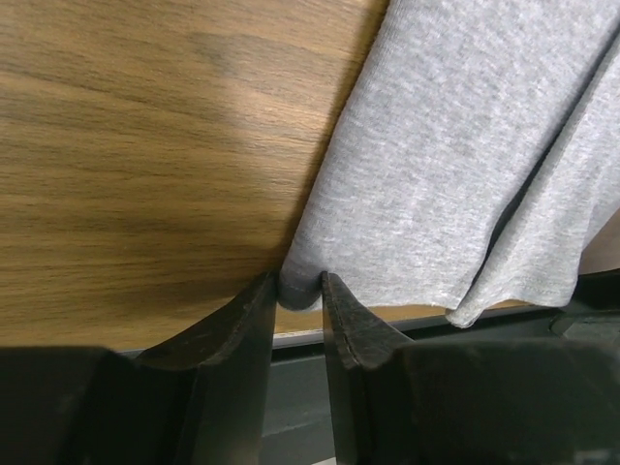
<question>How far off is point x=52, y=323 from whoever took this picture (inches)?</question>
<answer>4.9 in</answer>
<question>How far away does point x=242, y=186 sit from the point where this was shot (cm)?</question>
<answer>12.3 cm</answer>
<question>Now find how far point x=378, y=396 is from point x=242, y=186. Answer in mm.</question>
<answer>90 mm</answer>
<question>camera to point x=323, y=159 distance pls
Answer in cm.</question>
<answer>12.9 cm</answer>
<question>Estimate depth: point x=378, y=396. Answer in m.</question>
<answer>0.048 m</answer>
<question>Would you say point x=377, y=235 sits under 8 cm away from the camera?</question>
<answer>Nope</answer>
